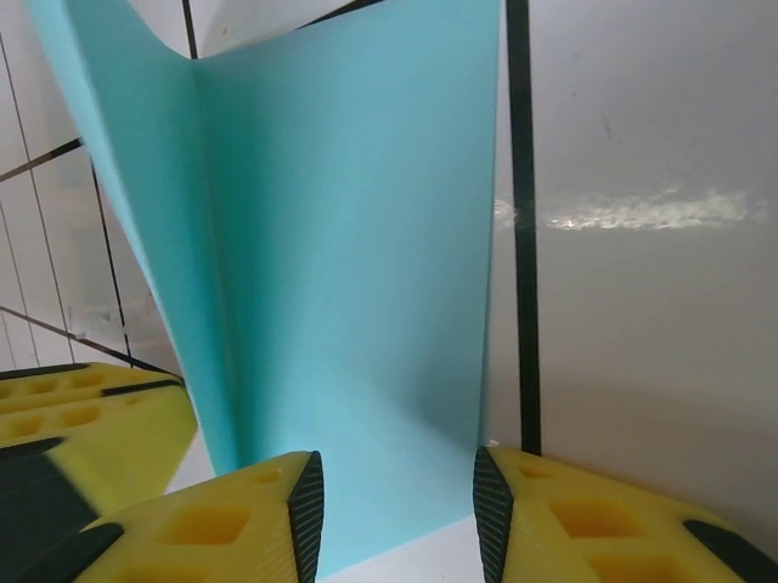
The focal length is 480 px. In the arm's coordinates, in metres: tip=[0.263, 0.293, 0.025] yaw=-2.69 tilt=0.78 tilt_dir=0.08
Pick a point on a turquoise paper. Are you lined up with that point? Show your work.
Turquoise paper: at (296, 179)
Where the gripper would land if lowered straight down: (443, 445)
Gap right in the image ≈ -0.042 m
Gap up in the image ≈ 0.057 m
Image right, in the arm's axes = (cos(yaw), sin(yaw)) = (cos(-2.69), sin(-2.69)) = (-0.900, -0.436)
Image up, in the arm's axes = (-sin(yaw), cos(yaw)) = (0.436, -0.900)
Move = gap right · image right + gap up · image up = -0.042 · (-0.900, -0.436) + 0.057 · (0.436, -0.900) = (0.063, -0.033) m
New position = tip + move = (0.263, 0.293) + (0.063, -0.033) = (0.326, 0.260) m
Length of the move = √(0.063² + (-0.033)²) = 0.071 m
Lined up (within 0.02 m)? 0.071 ≥ 0.02, so no
